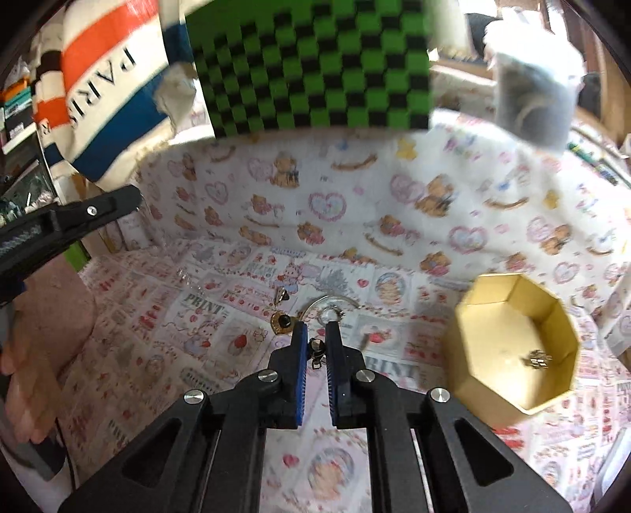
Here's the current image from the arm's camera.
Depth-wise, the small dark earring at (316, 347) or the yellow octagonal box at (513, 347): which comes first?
The small dark earring
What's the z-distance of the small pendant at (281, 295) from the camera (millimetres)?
226 millimetres
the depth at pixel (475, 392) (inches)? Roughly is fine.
4 inches
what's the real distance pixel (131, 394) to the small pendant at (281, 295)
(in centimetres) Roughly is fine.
18 centimetres
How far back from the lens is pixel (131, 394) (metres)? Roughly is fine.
0.15 metres
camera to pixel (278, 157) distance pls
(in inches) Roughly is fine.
8 inches
